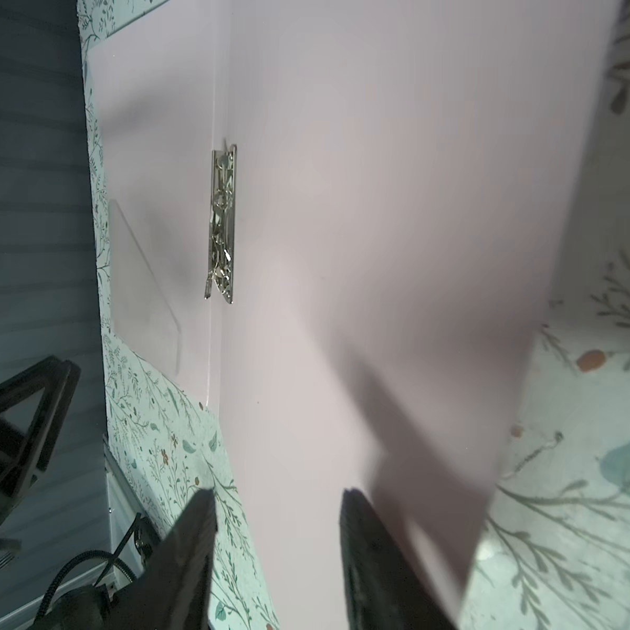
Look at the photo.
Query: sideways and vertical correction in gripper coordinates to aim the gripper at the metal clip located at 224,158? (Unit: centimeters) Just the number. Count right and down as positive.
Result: -4, -6
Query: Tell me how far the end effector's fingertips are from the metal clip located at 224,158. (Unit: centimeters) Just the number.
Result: 22
